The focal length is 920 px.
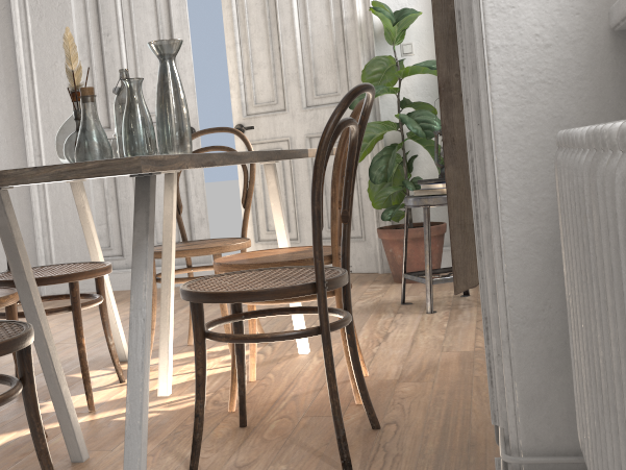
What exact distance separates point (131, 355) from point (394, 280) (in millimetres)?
3479

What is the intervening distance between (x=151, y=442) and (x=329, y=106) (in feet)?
11.6

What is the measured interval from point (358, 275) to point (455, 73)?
3575 millimetres

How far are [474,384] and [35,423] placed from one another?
1471 mm

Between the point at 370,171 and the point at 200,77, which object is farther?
the point at 200,77

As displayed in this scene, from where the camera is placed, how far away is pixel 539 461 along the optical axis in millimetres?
1647

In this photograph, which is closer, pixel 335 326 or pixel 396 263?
pixel 335 326

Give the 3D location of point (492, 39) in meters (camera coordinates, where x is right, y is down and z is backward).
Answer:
(0.31, -0.34, -1.61)

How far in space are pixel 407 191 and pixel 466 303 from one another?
42.0 inches

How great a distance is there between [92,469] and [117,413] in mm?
547

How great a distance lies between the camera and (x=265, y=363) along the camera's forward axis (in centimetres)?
348

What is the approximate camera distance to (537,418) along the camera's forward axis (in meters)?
1.66

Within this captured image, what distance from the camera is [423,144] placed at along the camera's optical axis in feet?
17.4

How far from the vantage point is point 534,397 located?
1.66 metres

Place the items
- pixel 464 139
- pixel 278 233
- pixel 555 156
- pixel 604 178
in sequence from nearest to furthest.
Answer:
pixel 604 178
pixel 555 156
pixel 464 139
pixel 278 233

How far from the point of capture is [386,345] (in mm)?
3618

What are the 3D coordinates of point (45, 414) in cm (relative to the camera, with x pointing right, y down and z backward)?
(-87, 58, -299)

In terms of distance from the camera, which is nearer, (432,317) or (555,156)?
(555,156)

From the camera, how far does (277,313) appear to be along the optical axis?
259 cm

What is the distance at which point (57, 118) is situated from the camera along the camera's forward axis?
6041 millimetres

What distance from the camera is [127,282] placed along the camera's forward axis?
603cm

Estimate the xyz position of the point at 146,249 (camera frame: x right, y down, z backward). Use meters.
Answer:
(-0.36, 0.03, -1.99)

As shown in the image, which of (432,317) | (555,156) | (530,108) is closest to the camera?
(555,156)
